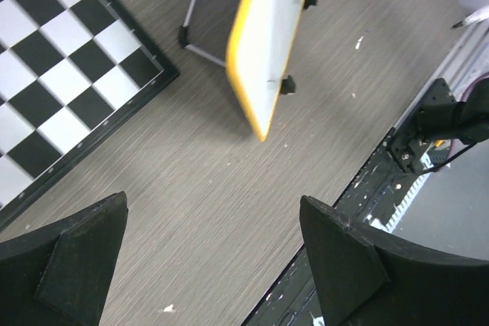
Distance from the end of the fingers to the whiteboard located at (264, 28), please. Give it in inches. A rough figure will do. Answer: 7 in
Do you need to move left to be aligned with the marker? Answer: no
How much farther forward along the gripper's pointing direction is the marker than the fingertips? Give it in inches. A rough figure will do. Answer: 5 in
